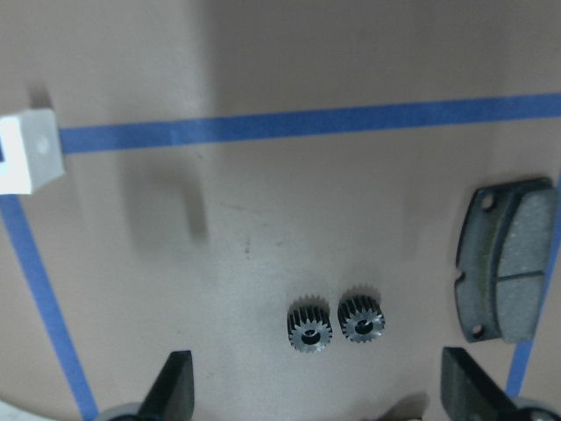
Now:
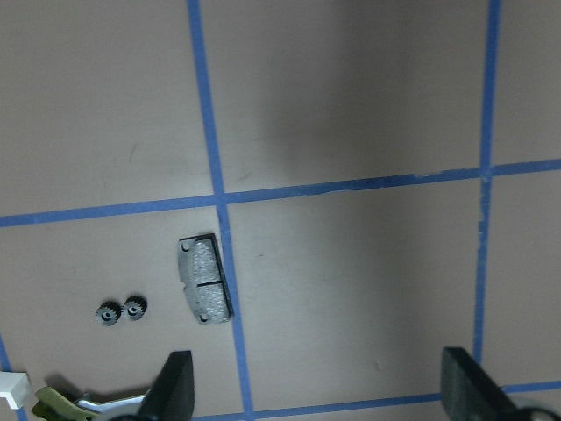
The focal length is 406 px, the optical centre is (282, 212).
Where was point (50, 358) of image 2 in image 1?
hidden
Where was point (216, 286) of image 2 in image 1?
[532, 280]
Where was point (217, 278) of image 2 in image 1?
[541, 266]
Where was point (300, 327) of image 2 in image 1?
out of view
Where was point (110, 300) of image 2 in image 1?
[310, 301]
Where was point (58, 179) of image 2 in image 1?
[245, 35]
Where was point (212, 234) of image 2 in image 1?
[547, 179]
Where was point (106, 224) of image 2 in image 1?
[335, 151]
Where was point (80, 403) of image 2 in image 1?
out of view
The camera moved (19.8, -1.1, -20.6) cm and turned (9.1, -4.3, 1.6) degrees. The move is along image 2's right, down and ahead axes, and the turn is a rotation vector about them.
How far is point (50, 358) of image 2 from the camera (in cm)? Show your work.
Same point in image 1: hidden, so can't triangulate
Depth ~ 41.5 cm
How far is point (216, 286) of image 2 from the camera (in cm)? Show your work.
Same point in image 1: (532, 280)
Lens distortion: small
Without the rotation = (532, 280) rotated by (-9.1, 4.3, -1.6) degrees = (591, 346)
Disparity in x = 591 - 216 = 375 px
Pixels from centre = 591 - 282 = 309 px
Depth = (focal length * move right - pixels from centre * move ahead) / disparity = (406 * 19.8 - 309 * (-20.6)) / 375 = (8038.8 - (-6365.4)) / 375 = 14404.2 / 375 = 38.4 cm
